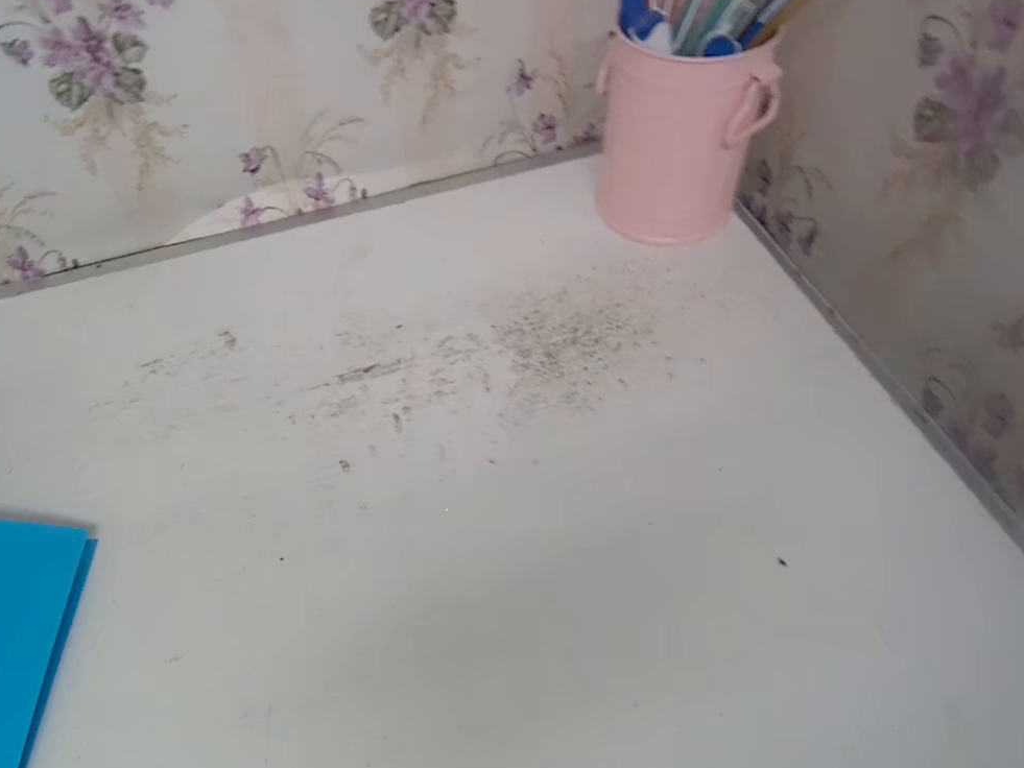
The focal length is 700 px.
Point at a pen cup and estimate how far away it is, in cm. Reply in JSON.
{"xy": [688, 108], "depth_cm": 42.1}
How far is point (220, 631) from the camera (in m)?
0.35
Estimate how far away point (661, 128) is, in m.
0.43
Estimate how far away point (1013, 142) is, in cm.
34.4
